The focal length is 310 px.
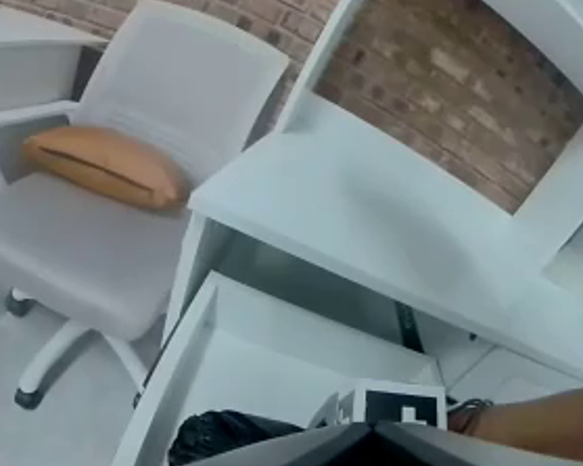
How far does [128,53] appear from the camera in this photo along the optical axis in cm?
74.3

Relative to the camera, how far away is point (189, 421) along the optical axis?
249mm

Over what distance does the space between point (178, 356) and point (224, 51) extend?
2.392ft

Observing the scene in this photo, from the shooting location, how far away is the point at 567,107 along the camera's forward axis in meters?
0.70

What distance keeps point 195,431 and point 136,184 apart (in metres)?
0.57

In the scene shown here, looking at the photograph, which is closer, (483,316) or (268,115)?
(483,316)

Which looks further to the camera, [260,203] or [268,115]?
[268,115]

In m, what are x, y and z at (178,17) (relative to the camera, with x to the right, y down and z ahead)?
(-0.301, -0.538, 0.740)

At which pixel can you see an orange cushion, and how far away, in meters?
(103, 161), 0.669 meters

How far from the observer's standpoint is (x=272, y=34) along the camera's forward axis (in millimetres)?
766

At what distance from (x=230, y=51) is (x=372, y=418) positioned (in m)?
0.83

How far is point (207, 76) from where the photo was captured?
2.495ft

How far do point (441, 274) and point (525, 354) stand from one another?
0.504 feet

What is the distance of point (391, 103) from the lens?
79.9 centimetres

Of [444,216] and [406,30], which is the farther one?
[406,30]

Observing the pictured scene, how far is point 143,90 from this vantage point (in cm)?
76.6

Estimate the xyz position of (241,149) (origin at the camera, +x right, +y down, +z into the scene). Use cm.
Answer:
(-12.5, -20.4, 78.8)

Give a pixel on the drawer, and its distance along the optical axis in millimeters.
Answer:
(270, 360), 410 millimeters

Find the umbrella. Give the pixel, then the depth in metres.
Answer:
(226, 435), 0.238 metres

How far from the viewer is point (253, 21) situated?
0.76m
